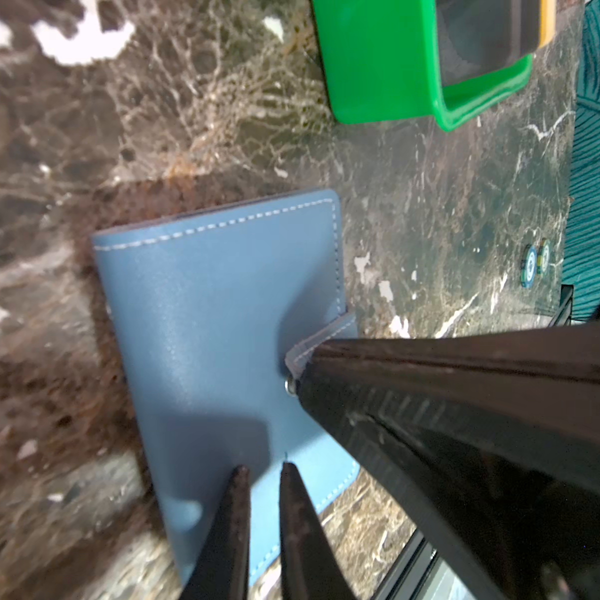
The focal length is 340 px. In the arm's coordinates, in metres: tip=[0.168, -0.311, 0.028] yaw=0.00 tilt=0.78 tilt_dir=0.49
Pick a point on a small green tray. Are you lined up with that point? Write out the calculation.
Small green tray: at (376, 38)
Spot straight below the gripper: (222, 455)
Error right in the picture ≈ 0.037 m
Error up in the picture ≈ 0.117 m
Picture right, in the arm's axes = (cos(yaw), sin(yaw)) = (cos(0.00), sin(0.00)) = (1.000, 0.000)
Picture up, in the arm's axes = (-sin(yaw), cos(yaw)) = (0.000, 1.000)
Move = error right · picture right + error up · picture up = 0.037 · (1.000, 0.000) + 0.117 · (0.000, 1.000) = (0.037, 0.117) m
New position = tip + move = (0.168, -0.311) + (0.037, 0.117) = (0.205, -0.194) m
Length of the move = √(0.037² + 0.117²) = 0.123 m
Lined up (within 0.02 m)? 0.123 ≥ 0.02, so no
